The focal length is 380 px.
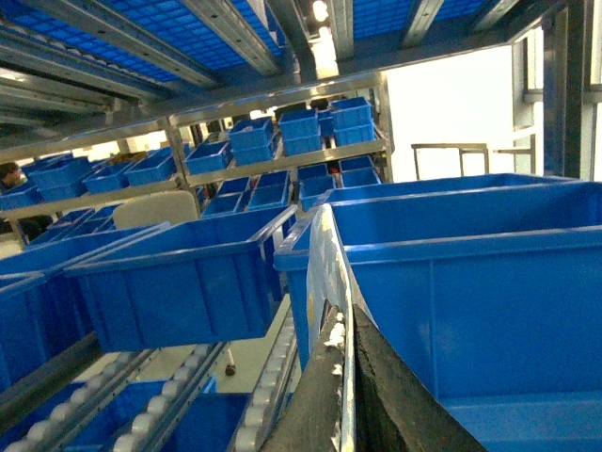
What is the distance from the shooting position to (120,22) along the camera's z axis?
1.703 feet

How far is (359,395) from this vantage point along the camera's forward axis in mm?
75

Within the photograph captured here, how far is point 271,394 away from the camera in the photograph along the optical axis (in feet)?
1.602

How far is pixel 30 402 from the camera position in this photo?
56.1cm

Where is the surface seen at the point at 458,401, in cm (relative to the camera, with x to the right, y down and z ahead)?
(13.9, 16.0, 35.5)

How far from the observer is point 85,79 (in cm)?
71.1

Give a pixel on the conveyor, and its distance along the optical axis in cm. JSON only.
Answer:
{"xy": [154, 406], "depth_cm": 50.7}

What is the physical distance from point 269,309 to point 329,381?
608mm

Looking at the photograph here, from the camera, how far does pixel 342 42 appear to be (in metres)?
0.742

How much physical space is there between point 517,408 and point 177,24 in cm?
66.3

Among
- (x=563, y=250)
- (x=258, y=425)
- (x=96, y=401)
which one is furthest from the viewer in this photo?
(x=96, y=401)

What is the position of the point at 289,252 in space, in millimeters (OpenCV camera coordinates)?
(-20, 18, 346)

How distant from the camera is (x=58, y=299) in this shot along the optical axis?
671 millimetres

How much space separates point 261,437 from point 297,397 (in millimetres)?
699

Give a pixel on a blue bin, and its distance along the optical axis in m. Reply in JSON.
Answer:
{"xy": [469, 282], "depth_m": 0.331}

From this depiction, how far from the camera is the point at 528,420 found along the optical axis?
34.0cm

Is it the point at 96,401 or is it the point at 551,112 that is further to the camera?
the point at 551,112
